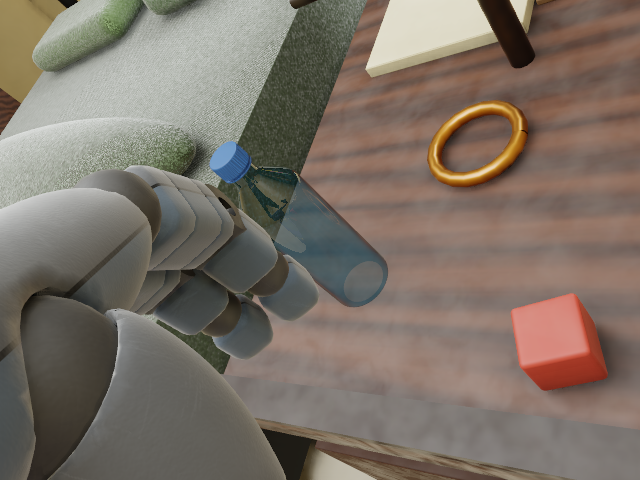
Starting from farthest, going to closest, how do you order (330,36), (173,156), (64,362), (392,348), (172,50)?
(172,50) > (330,36) > (173,156) > (392,348) > (64,362)

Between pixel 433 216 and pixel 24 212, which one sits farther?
pixel 433 216

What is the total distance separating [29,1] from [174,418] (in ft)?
17.289

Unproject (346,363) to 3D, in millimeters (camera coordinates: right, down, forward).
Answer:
(26, 121, 584)

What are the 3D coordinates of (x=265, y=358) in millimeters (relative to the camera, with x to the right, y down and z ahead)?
(-60, 131, 654)

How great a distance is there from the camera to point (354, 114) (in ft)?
2.633

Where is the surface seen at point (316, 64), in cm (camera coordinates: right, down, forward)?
(-0.9, -47.0, 159.1)

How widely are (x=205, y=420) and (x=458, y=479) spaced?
1.838ft

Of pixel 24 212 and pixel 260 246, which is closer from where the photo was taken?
pixel 24 212

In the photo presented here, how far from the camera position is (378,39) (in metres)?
0.833

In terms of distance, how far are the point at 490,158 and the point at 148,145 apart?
3.179 ft

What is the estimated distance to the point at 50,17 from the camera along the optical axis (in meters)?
4.601

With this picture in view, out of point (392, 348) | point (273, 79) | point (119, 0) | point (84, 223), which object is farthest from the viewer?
point (119, 0)

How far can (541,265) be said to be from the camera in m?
0.515

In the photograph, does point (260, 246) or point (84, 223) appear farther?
point (260, 246)

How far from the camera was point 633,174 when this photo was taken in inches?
20.05

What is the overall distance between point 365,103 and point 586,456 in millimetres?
528

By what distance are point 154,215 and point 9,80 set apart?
493.8cm

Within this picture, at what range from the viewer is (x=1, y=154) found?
5.980 feet

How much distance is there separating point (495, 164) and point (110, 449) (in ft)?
1.854

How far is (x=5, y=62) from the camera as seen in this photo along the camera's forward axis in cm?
434.1

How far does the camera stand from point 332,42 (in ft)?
5.414

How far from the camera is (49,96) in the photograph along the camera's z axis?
2.567 m
